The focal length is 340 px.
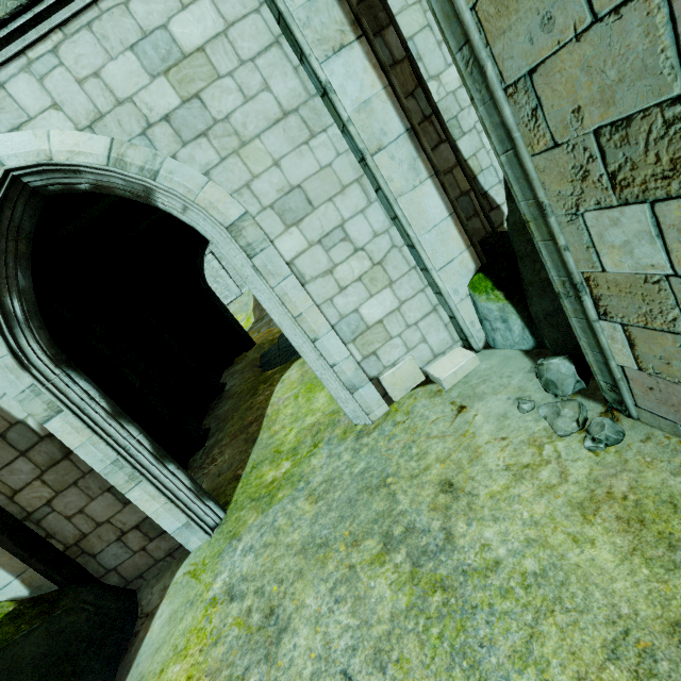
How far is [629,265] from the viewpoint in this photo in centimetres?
192

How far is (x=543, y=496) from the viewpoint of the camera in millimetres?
2652

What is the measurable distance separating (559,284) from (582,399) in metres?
1.28

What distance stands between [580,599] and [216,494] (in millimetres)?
5319

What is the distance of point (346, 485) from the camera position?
4.18 m

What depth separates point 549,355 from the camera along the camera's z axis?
11.9 ft

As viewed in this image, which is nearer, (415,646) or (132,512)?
(415,646)

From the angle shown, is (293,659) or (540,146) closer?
(540,146)

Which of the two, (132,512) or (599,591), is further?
(132,512)

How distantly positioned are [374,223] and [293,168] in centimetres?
118

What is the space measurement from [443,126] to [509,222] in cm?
227

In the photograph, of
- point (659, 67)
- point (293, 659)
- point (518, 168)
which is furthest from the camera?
point (293, 659)

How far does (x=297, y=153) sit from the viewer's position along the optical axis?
4.02 metres

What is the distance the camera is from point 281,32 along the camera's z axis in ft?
12.2

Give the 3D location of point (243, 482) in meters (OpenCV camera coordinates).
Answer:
(-1.63, 2.37, 5.69)

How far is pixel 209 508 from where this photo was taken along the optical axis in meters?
4.97

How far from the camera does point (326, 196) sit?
4.19 m

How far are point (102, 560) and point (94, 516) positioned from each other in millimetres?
707

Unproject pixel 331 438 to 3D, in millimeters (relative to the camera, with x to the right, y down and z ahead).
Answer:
(-142, 1542, 5336)

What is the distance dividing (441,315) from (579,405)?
2201 mm

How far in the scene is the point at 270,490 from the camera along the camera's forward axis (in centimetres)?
508

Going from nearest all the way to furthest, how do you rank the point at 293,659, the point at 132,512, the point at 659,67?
the point at 659,67 < the point at 293,659 < the point at 132,512

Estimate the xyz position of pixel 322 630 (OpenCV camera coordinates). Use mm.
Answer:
(-145, 2387, 2803)
